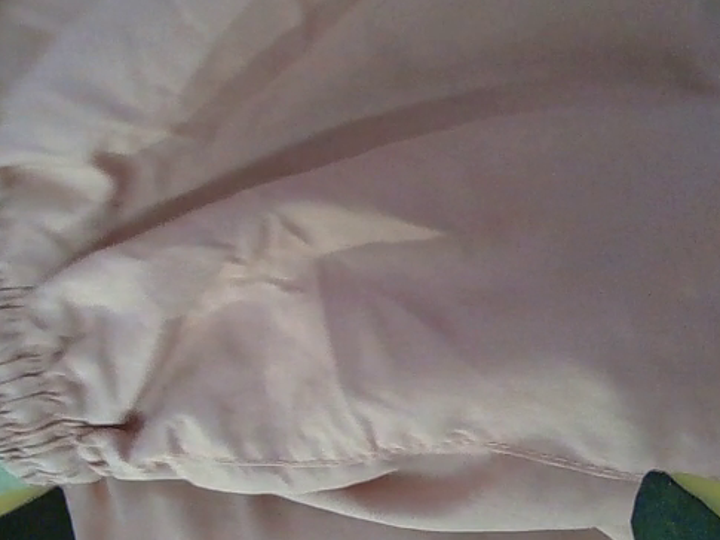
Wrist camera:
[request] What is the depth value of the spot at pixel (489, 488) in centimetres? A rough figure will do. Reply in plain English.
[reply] About 14 cm from the camera.
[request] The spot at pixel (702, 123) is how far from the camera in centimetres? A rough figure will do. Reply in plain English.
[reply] Roughly 14 cm from the viewpoint.
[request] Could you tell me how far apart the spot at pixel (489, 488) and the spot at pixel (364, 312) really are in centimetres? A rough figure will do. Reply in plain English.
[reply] My estimate is 5 cm.
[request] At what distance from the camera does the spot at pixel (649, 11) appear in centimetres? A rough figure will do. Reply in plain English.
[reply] Somewhere near 15 cm.
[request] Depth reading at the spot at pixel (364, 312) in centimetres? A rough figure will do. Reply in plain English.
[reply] It's roughly 14 cm from the lens.
